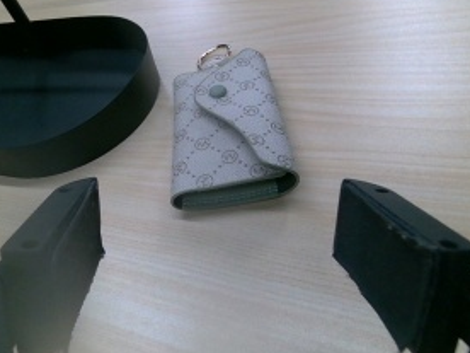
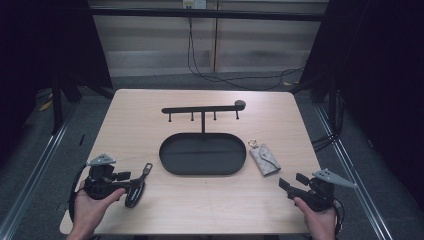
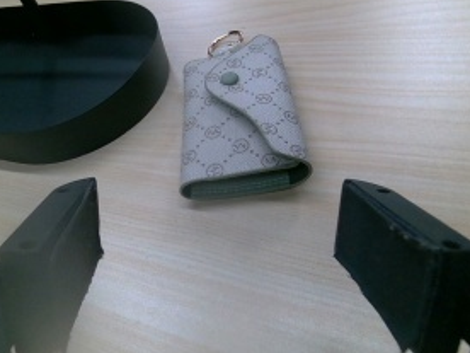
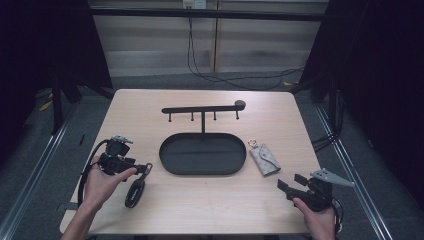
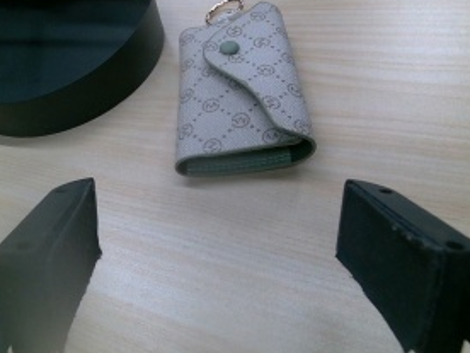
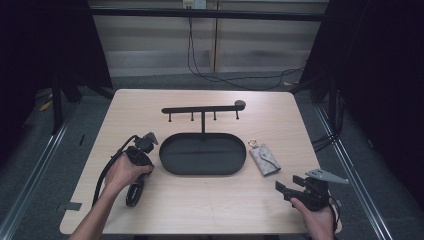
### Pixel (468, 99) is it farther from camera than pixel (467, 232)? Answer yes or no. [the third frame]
Yes.

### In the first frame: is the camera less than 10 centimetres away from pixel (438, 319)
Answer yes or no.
Yes.

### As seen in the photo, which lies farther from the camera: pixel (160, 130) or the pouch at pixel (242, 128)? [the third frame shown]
Pixel (160, 130).

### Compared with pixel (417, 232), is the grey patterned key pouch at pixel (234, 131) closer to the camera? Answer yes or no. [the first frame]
No.

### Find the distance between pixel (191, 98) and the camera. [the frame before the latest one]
18.9 centimetres.

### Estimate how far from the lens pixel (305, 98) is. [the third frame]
23.3 centimetres.

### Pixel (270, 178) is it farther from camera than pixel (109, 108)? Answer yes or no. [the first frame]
No.

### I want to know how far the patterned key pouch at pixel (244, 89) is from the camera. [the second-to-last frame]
18.5 centimetres.

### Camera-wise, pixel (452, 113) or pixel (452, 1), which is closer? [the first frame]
Pixel (452, 113).

